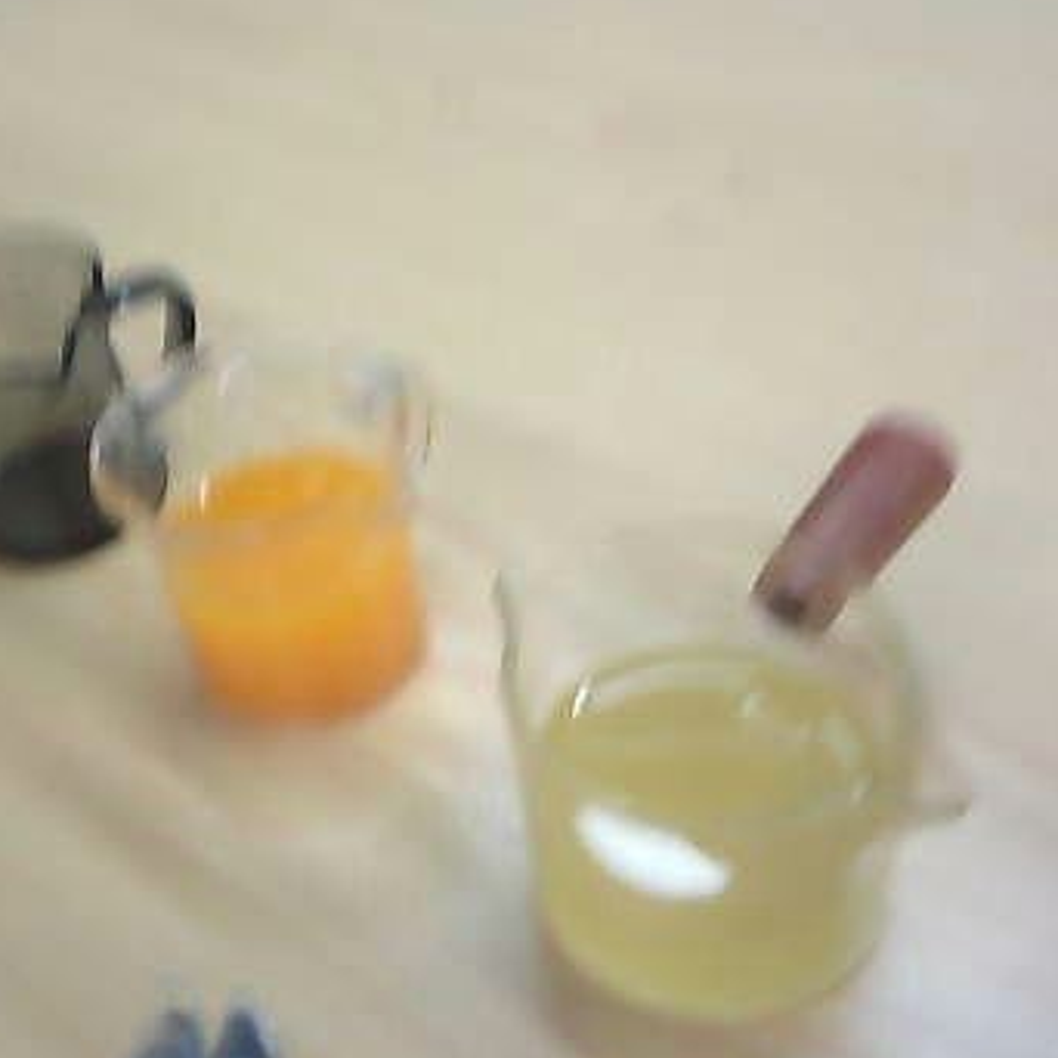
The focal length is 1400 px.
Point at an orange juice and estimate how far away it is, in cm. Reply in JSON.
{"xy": [289, 570], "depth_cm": 25.5}
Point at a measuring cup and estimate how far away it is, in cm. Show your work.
Pixel: (731, 771)
Edge pixels: (526, 800), (929, 733)
Apparent span = √((929 − 526)² + (800 − 733)²) = 409 px
Actual span ≈ 7.2 cm
Depth = focal length × actual span ÷ apparent span = 1400 × 7.2 ÷ 409 = 24.6 cm
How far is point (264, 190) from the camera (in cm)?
44.8
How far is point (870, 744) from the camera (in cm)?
24.5
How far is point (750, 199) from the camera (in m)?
0.40
